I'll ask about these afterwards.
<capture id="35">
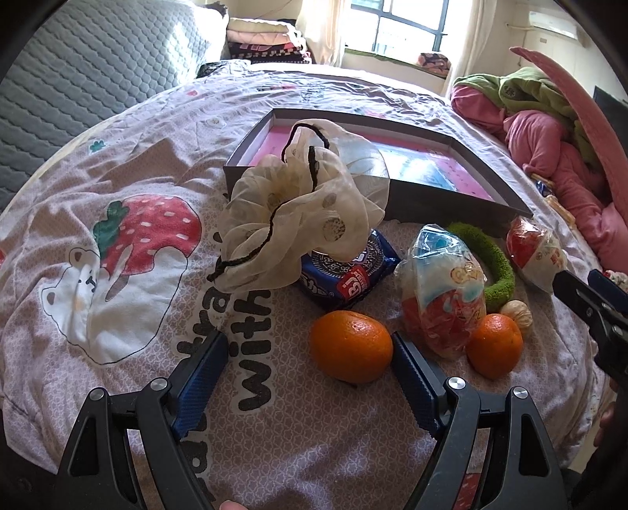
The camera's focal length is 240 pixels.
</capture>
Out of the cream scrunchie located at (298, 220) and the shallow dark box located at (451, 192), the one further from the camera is the shallow dark box.
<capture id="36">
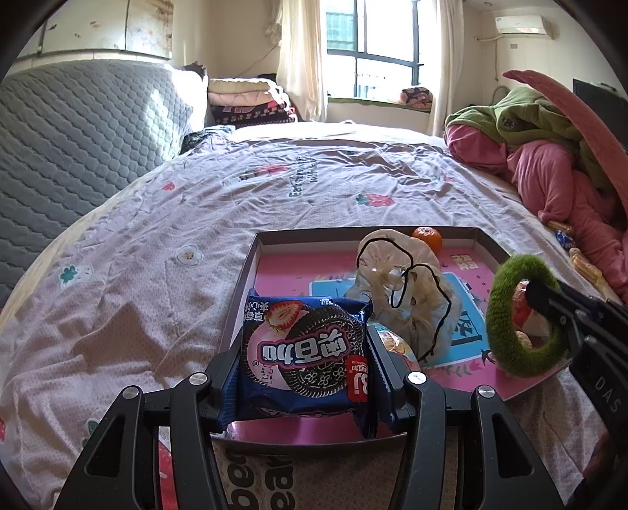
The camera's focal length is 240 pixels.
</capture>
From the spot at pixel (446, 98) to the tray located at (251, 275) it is 3.083 m.
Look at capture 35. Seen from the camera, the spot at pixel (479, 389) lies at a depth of 0.100 m.
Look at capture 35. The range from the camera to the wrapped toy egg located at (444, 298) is 0.100 m.
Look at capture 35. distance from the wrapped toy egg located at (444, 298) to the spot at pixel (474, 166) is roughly 0.293 m
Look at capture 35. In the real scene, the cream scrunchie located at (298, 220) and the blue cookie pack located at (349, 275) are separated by 0.050 m, point to point.
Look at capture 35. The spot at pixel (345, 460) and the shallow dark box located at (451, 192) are 0.192 m apart.
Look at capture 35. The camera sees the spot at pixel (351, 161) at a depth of 0.108 m.
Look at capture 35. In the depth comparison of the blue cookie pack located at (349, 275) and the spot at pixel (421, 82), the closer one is the blue cookie pack located at (349, 275).
